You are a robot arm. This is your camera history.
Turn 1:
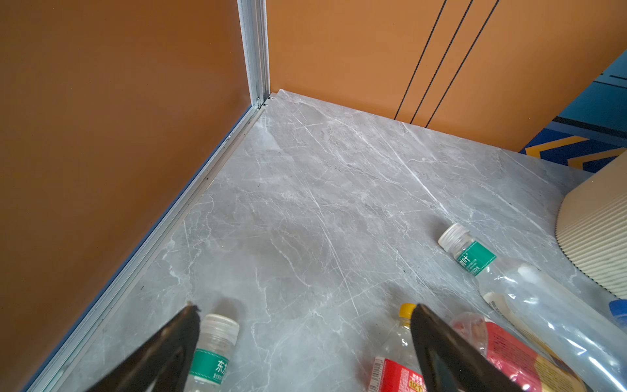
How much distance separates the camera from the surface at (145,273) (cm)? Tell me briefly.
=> About 28.3 centimeters from the camera.
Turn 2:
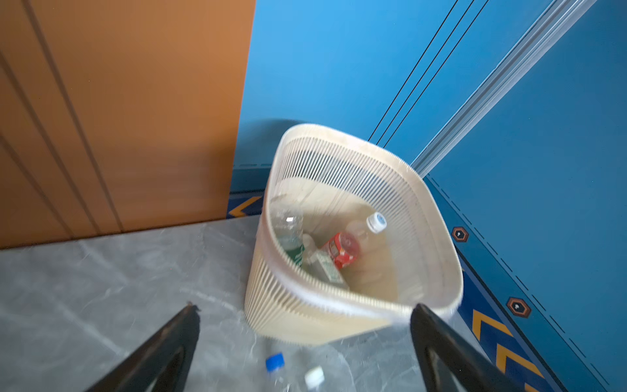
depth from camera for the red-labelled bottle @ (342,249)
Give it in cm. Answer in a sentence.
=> I'd say 40.6 centimeters.
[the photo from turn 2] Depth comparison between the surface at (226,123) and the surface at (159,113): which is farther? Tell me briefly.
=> the surface at (226,123)
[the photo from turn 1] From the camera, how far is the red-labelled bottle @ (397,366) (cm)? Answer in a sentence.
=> It's roughly 19.5 centimeters from the lens.
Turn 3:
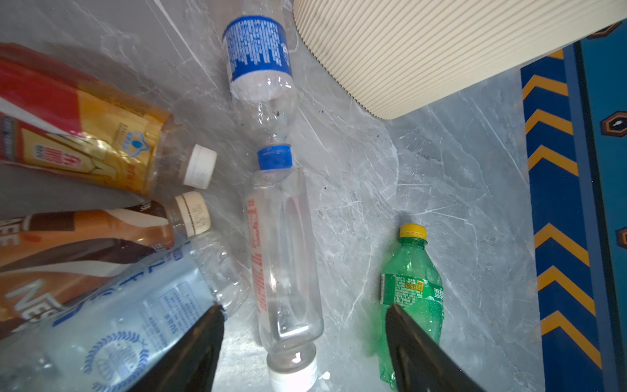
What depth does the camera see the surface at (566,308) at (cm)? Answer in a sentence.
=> That's 43.8 centimeters.
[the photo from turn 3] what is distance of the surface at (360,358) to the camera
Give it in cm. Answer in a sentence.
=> I'd estimate 24.7 centimeters.
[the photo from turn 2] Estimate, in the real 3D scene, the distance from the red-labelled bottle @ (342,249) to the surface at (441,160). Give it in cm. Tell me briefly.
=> Around 48.4 centimeters.
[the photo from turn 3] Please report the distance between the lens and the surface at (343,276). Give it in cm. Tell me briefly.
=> 24.8 centimeters from the camera.
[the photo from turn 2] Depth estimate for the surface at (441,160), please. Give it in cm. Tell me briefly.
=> Somewhere near 67.9 centimeters.
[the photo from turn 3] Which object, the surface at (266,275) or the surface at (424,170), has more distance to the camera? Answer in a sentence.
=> The surface at (424,170) is the more distant one.
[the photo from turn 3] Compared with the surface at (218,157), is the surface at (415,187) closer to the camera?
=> no
